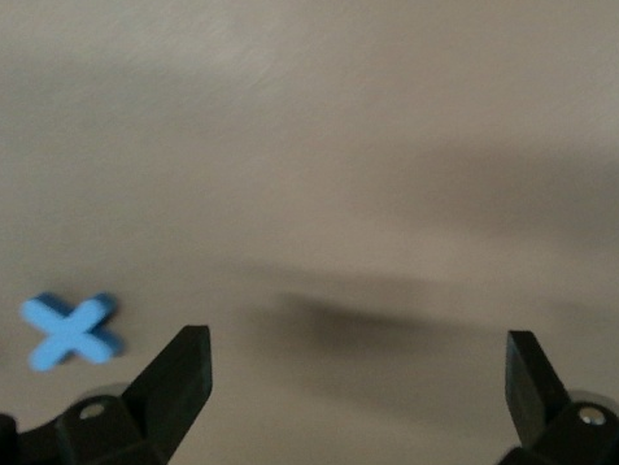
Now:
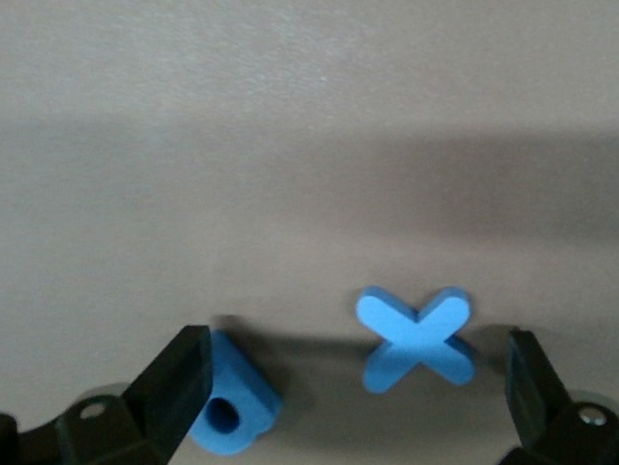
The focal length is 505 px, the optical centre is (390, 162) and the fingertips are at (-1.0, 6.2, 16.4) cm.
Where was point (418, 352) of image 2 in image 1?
[68, 340]
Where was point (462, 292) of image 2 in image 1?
[109, 296]
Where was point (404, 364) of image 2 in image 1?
[58, 348]
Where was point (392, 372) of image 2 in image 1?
[50, 354]
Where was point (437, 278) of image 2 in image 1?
[94, 285]
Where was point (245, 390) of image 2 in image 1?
out of view
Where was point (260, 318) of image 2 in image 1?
out of view
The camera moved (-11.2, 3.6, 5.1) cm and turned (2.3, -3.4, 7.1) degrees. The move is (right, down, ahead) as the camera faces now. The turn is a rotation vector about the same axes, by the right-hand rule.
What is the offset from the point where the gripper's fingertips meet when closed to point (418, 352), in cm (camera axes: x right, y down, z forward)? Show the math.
Match in image 1: (68, 340)
Lens distortion: small
Corrected for the turn = (68, 340) rotated by (-2.3, 3.4, -7.1) degrees = (129, 393)
Parallax in x = 129 - 418 = -289 px
Pixels from centre = 129 - 390 = -261 px
Depth = (focal length * move right - pixels from centre * move ahead) / parallax = (505 * (-11.2) - (-261) * 5.1) / (-289) = (-5656 - (-1331.1)) / (-289) = -4324.9 / (-289) = 15.0 cm
Right of the camera = (x - centre x) * depth / focal length = (418 - 390) * 15.0 / 505 = 0.8 cm
Down from the camera = (y - centre y) * depth / focal length = (352 - 162) * 15.0 / 505 = 5.6 cm
Offset = (right, down, depth) - fingertips = (0.8, 5.6, 15.0) - (-1.0, 6.2, 16.4) = (1.8, -0.6, -1.4) cm
If I closed now, would that point be between the fingertips? yes
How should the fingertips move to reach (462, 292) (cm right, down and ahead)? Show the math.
Match in image 1: (109, 296)
Lens distortion: small
Corrected for the turn = (109, 296) rotated by (-2.3, 3.4, -7.1) degrees = (163, 345)
Parallax in x = 163 - 462 = -299 px
Pixels from centre = 163 - 390 = -227 px
Depth = (focal length * move right - pixels from centre * move ahead) / parallax = (505 * (-11.2) - (-227) * 5.1) / (-299) = (-5656 - (-1157.7)) / (-299) = -4498.3 / (-299) = 15.0 cm
Right of the camera = (x - centre x) * depth / focal length = (462 - 390) * 15.0 / 505 = 2.1 cm
Down from the camera = (y - centre y) * depth / focal length = (292 - 162) * 15.0 / 505 = 3.9 cm
Offset = (right, down, depth) - fingertips = (2.1, 3.9, 15.0) - (-1.0, 6.2, 16.4) = (3.1, -2.3, -1.4) cm
If I closed now, would that point be between the fingertips? no
